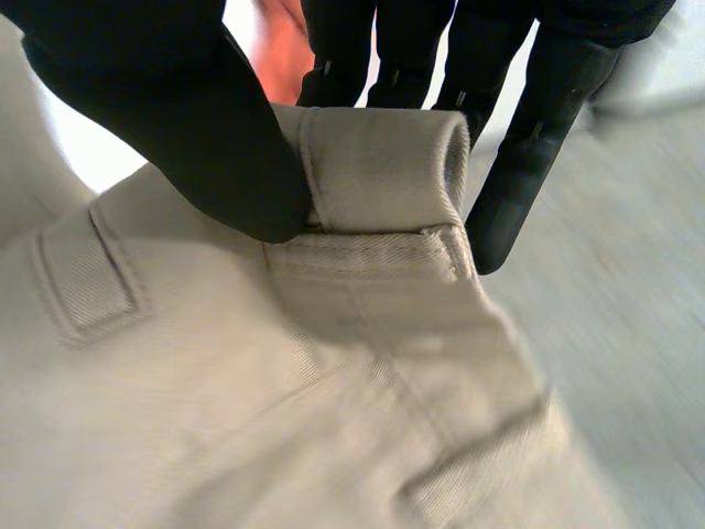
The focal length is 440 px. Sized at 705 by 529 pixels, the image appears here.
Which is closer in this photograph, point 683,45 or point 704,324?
point 704,324

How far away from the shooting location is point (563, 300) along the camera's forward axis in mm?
651

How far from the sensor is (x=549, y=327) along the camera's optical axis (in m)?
0.637

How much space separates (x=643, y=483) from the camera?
510mm

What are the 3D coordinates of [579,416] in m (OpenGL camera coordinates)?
(0.305, -0.205, -0.568)

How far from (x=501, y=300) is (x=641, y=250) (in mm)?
219

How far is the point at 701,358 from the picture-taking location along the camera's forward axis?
557 millimetres

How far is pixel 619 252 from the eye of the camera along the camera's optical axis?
0.661 metres

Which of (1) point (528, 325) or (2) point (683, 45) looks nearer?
(1) point (528, 325)

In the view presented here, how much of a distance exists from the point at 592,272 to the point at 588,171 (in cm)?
20.3

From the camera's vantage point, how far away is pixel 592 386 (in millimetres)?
579

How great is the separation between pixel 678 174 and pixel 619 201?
0.325ft

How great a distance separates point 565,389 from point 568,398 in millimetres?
12

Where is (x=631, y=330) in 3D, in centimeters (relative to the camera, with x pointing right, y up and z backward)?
(39.4, -9.6, -59.9)

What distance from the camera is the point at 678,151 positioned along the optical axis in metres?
0.717

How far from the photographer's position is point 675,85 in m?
0.790

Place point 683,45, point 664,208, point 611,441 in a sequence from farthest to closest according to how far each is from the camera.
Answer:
1. point 683,45
2. point 664,208
3. point 611,441
